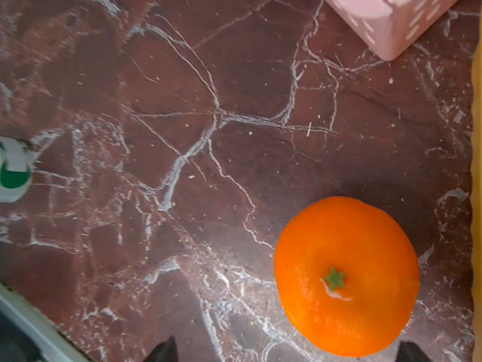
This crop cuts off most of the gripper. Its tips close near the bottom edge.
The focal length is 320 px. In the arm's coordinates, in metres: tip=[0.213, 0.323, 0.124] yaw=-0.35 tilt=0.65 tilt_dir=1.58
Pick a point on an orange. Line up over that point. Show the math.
Orange: at (346, 263)
Spot straight below the gripper: (317, 306)
Gap right in the picture ≈ 0.014 m
Gap up in the picture ≈ 0.019 m
Picture right, in the arm's axes = (cos(yaw), sin(yaw)) = (cos(-0.35), sin(-0.35)) = (0.939, -0.343)
Picture up, in the arm's axes = (-sin(yaw), cos(yaw)) = (0.343, 0.939)
Move = gap right × picture right + gap up × picture up = 0.014 × (0.939, -0.343) + 0.019 × (0.343, 0.939) = (0.020, 0.013) m
New position = tip + move = (0.213, 0.323) + (0.020, 0.013) = (0.233, 0.336) m
Length of the move = √(0.020² + 0.013²) = 0.024 m
Lined up already (within 0.02 m)? 0.024 ≥ 0.02, so no
